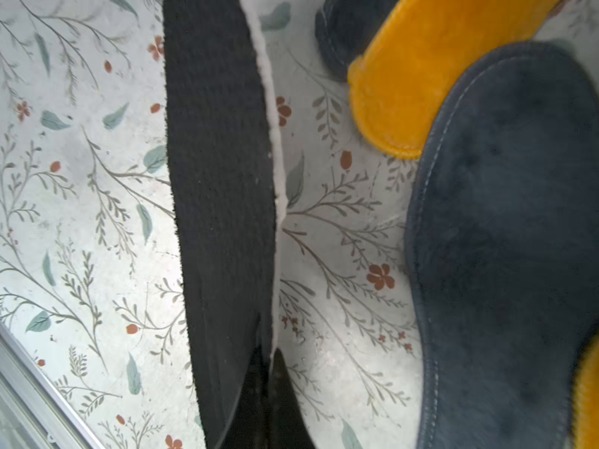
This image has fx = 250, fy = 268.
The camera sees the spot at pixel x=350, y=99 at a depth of 130 millimeters.
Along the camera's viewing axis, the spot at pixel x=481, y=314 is 129 millimeters out.
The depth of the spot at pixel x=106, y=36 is 159 millimeters.
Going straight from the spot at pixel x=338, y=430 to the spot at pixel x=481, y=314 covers 98 millimeters.
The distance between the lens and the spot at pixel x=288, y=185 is 146 millimeters.
